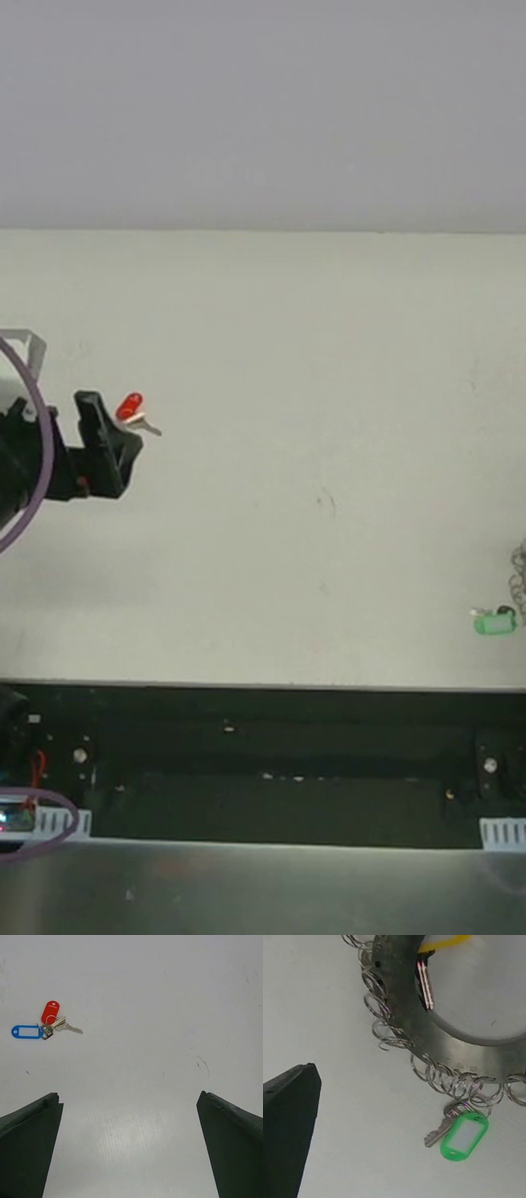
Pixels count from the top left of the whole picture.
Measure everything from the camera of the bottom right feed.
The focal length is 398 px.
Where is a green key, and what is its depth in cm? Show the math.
Pixel: (463, 1135)
Edge pixels: (450, 1127), (477, 1145)
Size in the image = sqrt((477 - 450)**2 + (1145 - 1127)**2) = 32 px
Physical size ~ 2.3 cm
Distance = focal length * physical size / size in the image = 398 * 2.3 / 32 = 28.6 cm
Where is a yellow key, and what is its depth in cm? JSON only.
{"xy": [447, 937], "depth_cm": 23.0}
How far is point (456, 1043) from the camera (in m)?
0.254
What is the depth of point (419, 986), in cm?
24.5
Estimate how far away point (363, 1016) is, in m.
0.268
